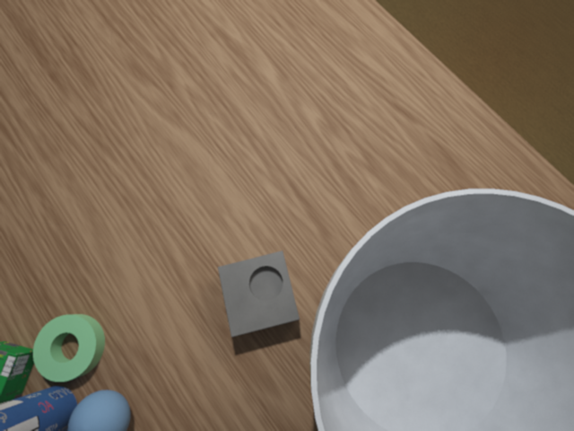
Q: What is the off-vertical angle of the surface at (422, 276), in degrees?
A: 90
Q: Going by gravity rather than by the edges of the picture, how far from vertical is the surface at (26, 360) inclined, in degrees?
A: 0
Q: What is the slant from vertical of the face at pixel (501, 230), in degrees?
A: 6
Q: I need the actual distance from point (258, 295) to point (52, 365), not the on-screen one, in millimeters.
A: 239
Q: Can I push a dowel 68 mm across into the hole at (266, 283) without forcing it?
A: No.
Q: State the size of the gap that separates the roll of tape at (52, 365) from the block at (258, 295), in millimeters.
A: 151
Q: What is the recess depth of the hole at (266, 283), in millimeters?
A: 9
